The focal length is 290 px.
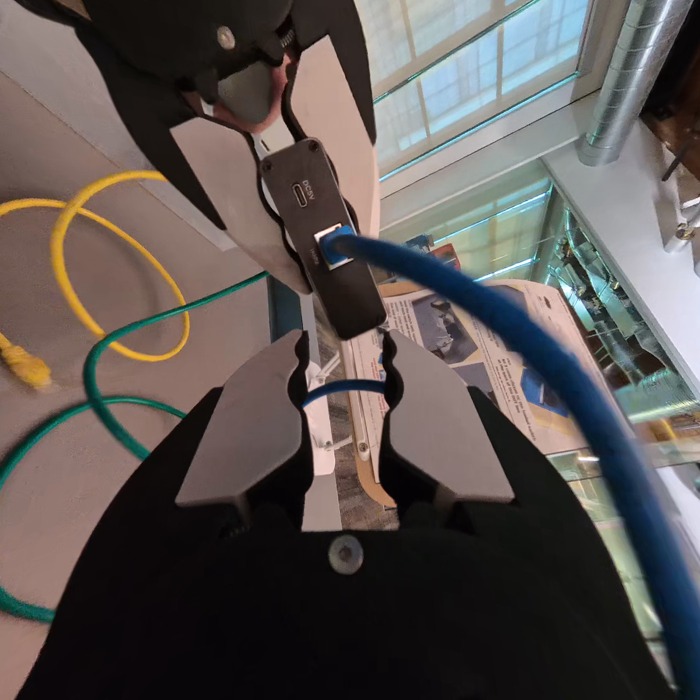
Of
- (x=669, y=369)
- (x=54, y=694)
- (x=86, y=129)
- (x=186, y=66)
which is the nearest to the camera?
(x=54, y=694)

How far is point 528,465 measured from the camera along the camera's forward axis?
7.0cm

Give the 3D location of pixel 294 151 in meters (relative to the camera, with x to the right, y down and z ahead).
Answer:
(-0.023, -0.081, 0.120)

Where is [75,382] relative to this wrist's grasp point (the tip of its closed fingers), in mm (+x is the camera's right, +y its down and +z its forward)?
(-225, 34, 97)

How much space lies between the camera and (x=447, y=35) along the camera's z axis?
2.301 meters

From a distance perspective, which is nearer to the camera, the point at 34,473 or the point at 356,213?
the point at 356,213

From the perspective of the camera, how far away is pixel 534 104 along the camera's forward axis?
2804 millimetres

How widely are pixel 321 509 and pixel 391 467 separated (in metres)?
0.503

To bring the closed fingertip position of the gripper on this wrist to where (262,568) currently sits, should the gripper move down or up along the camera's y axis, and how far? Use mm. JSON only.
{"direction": "down", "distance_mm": 43}

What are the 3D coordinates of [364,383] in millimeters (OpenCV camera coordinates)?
(7, 17, 148)

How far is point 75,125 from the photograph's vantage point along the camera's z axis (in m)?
0.306

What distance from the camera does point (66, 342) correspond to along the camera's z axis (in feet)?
0.807

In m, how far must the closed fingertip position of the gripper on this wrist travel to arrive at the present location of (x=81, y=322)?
0.264

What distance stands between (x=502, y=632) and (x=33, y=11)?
0.951ft

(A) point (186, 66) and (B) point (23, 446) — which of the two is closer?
(A) point (186, 66)

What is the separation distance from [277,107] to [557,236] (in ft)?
17.109

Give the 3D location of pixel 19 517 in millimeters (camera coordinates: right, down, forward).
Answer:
(-217, 110, 192)

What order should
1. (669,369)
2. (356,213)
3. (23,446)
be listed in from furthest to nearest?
(669,369) > (23,446) > (356,213)

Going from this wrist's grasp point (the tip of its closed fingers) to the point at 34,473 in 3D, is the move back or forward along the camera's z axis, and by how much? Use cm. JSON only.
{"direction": "forward", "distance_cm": 6.0}

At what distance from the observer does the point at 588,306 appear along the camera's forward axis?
3.782 metres

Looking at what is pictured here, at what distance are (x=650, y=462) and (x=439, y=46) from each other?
390.0 centimetres

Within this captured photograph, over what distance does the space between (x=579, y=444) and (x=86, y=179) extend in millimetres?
664

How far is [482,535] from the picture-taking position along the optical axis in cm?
5.6

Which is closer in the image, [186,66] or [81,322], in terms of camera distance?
[186,66]

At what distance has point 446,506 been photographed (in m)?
0.063

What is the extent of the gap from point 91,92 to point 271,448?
1.368 feet

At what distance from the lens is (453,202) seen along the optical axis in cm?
338.4
